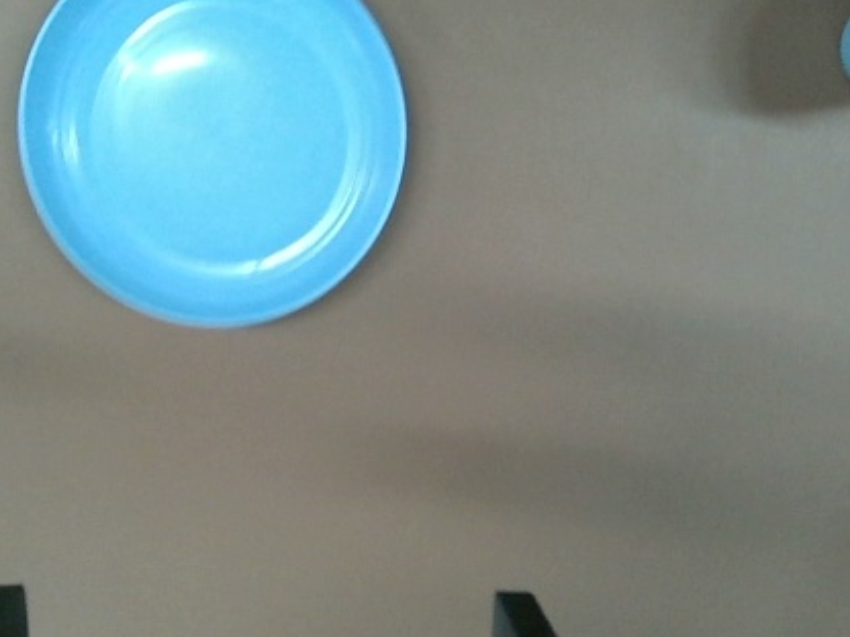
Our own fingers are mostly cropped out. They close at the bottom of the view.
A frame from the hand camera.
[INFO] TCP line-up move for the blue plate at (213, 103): 4 centimeters to the left; 15 centimeters up.
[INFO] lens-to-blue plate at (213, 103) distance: 42 centimeters.
